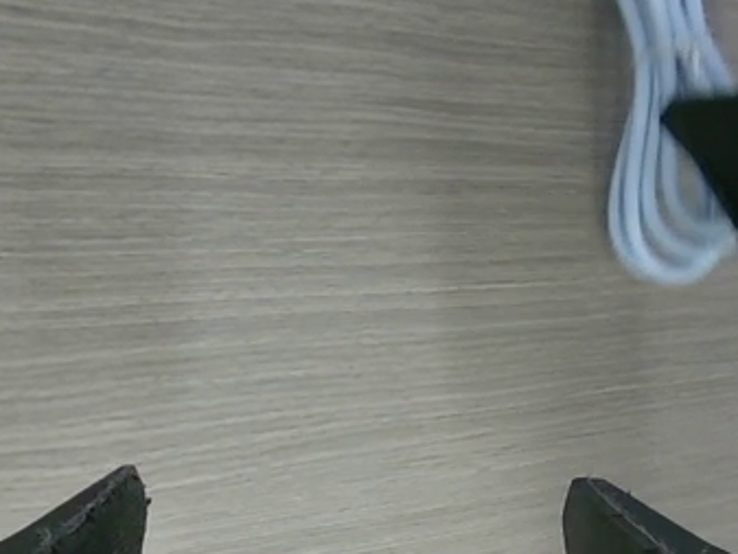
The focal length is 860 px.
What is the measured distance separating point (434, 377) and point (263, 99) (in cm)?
13.1

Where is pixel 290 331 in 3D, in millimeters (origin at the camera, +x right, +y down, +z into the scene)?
(-31, 22, 334)

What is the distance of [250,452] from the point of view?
1.074 feet

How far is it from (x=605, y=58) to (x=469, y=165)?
0.087 meters

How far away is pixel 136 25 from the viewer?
30.7 cm

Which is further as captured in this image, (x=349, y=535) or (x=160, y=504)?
(x=349, y=535)

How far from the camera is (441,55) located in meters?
0.360

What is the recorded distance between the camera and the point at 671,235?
37.8cm

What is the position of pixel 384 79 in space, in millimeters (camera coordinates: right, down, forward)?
(6, -76, 349)

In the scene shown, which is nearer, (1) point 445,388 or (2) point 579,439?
(1) point 445,388

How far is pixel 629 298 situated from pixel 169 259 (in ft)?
0.716

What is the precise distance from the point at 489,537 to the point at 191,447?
145 millimetres

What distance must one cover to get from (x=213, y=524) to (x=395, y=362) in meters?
0.098

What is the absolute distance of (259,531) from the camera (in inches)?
12.98

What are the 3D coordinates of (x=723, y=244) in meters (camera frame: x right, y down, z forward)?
(0.160, -0.014, 0.388)

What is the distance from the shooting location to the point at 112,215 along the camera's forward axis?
0.304 meters

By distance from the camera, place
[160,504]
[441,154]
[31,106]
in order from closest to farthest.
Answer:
[31,106] → [160,504] → [441,154]

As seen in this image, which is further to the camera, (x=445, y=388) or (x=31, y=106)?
(x=445, y=388)

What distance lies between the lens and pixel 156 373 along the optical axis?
31.1cm

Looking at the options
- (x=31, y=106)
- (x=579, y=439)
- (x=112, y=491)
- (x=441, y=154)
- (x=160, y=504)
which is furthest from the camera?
(x=579, y=439)

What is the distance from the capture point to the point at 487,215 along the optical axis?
0.372m

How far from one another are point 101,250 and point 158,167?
3.6cm

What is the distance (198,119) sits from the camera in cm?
31.7
